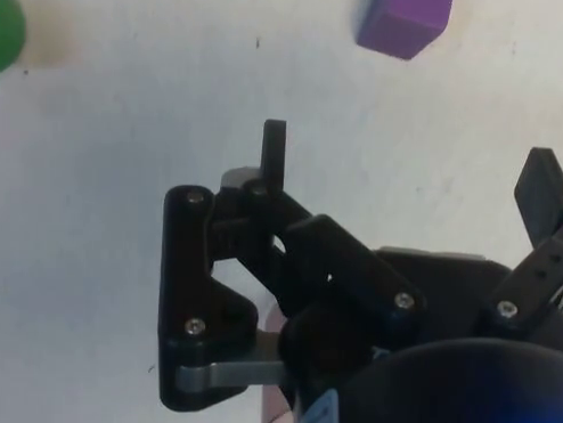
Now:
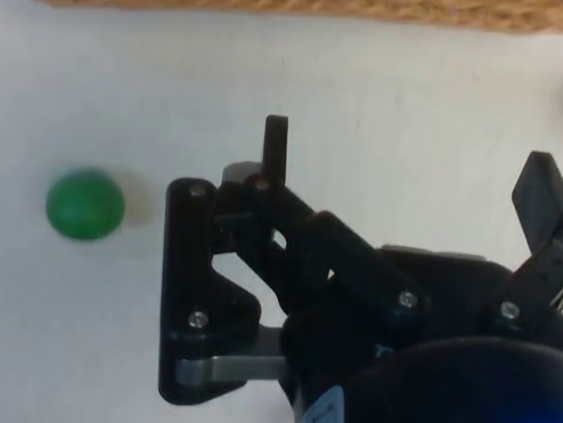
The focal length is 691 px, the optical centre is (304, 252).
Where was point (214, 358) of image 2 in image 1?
moved
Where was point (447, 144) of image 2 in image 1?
out of view
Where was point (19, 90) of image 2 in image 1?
out of view
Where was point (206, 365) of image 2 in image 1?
moved
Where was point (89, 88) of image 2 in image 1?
out of view
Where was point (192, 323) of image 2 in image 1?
moved
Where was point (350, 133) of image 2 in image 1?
out of view
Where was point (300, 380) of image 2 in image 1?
on the gripper
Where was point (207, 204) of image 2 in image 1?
moved
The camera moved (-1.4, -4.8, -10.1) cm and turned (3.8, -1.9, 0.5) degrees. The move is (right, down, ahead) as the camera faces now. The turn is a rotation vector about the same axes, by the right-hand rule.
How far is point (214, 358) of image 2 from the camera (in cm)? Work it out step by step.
Match in image 1: it moved, so can't triangulate
Depth by eye ≈ 14.7 cm
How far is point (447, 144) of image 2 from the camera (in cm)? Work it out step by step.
Match in image 1: out of view, so can't triangulate
Depth by eye ≈ 41.9 cm
